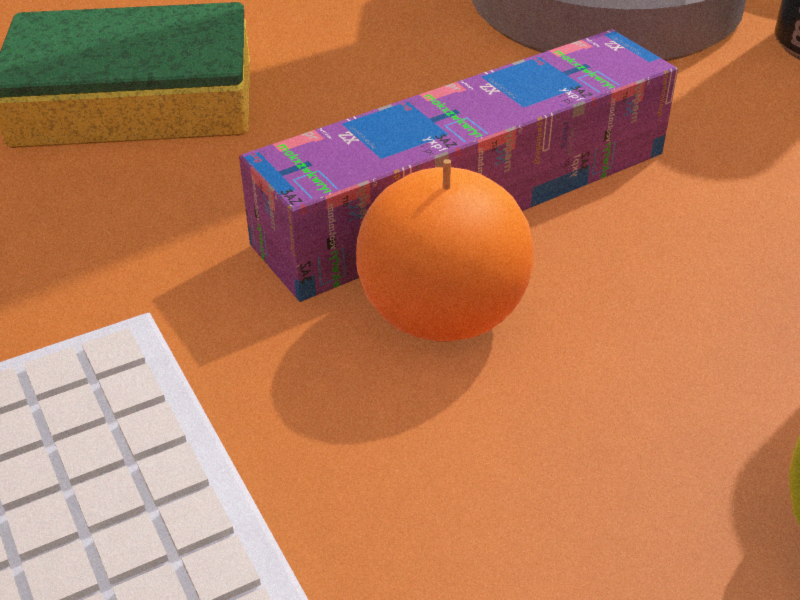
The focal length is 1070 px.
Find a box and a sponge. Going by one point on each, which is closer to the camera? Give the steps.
Box: pixel (472, 123), depth ≈ 40.2 cm
Sponge: pixel (124, 75), depth ≈ 45.3 cm
Depths: 40.2 < 45.3
Closer to the camera: box
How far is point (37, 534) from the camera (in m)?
0.294
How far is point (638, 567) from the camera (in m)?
0.305
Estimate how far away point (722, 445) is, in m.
0.339
